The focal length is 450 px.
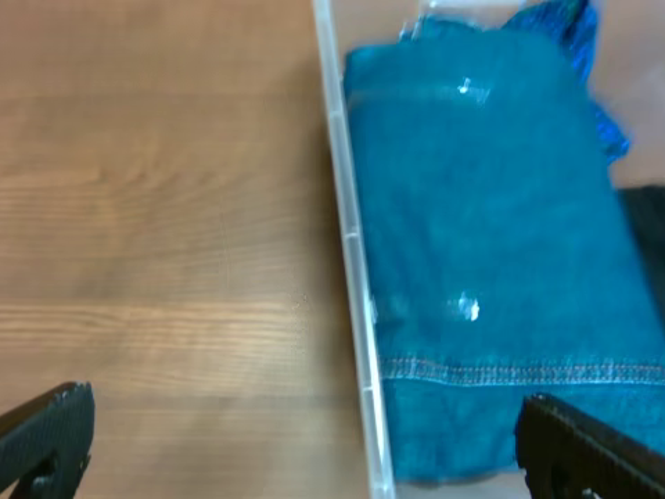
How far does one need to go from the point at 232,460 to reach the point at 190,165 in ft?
0.81

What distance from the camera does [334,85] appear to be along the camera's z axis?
28.0cm

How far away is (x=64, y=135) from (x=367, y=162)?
0.30 metres

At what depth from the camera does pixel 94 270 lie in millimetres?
356

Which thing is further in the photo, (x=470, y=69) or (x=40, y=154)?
(x=40, y=154)

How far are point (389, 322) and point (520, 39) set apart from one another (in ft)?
0.78

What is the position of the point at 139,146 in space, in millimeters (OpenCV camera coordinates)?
(-177, -94, 402)

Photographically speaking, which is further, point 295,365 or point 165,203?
point 165,203

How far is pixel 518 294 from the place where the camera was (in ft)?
0.86

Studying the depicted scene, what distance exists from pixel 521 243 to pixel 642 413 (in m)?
0.10

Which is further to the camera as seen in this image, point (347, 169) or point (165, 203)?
point (165, 203)

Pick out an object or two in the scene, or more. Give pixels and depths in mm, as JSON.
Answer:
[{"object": "jeans", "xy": [502, 250], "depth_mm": 272}]

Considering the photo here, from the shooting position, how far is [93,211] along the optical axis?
1.231 ft

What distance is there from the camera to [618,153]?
0.38 metres

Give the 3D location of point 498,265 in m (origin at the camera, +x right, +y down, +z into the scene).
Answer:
(0.097, 0.009, 0.269)

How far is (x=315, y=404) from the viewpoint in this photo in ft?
1.11

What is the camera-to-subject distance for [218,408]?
329 mm

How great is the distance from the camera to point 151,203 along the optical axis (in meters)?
0.38
